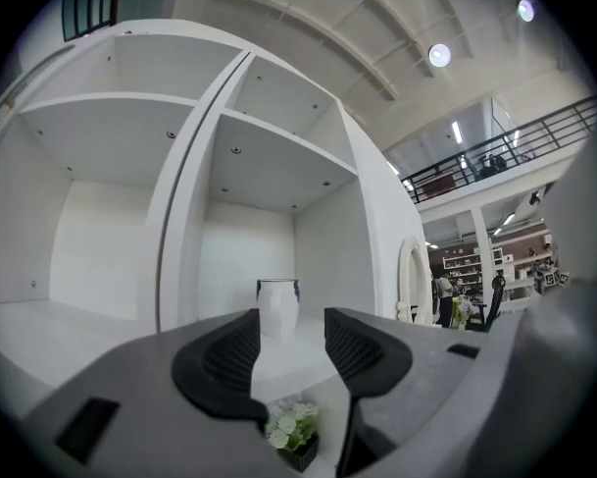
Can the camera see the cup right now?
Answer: yes
